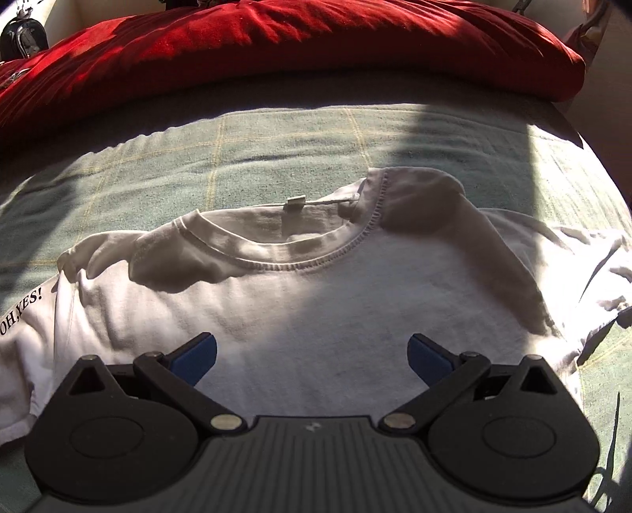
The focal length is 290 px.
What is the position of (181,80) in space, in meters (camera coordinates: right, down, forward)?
(-0.193, -0.275, 0.341)

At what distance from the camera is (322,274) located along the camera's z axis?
215 mm

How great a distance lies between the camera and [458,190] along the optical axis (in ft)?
0.759

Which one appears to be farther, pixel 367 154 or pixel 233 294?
pixel 367 154

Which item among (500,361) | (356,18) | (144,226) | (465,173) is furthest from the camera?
(356,18)

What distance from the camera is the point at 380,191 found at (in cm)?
24.6

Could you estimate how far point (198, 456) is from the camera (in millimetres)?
45

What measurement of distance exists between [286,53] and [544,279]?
0.424 meters

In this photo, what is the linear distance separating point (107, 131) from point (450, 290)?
19.06 inches

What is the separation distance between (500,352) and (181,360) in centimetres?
20.6

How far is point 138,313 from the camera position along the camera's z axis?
0.195 metres

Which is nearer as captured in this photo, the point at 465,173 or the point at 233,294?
the point at 233,294

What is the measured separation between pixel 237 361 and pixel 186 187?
179 millimetres

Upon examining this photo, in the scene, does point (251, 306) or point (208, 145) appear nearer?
point (251, 306)

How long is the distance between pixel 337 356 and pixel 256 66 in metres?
0.395

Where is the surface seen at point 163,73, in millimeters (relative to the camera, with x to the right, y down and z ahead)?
(-219, -284, 324)

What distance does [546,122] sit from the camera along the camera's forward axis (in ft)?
1.293

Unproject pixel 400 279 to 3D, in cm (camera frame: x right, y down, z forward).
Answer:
(6.6, 0.9, 21.2)

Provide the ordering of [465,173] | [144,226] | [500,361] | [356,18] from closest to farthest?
[500,361], [144,226], [465,173], [356,18]

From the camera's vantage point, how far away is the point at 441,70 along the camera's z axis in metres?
0.384

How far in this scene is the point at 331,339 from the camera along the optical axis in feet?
0.620

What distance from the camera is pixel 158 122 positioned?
33.0 cm

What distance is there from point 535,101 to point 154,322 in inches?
30.36
